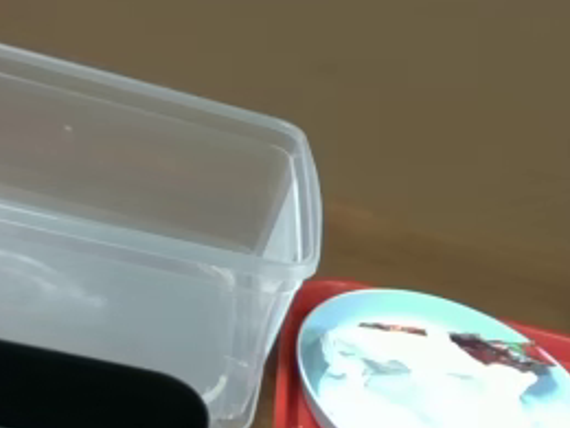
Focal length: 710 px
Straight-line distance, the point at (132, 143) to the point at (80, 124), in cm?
3.2cm
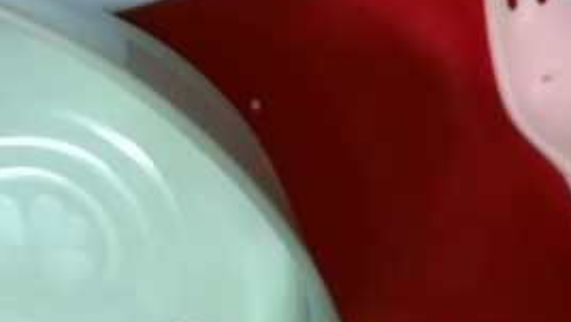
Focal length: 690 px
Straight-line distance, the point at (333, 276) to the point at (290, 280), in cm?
1.4cm
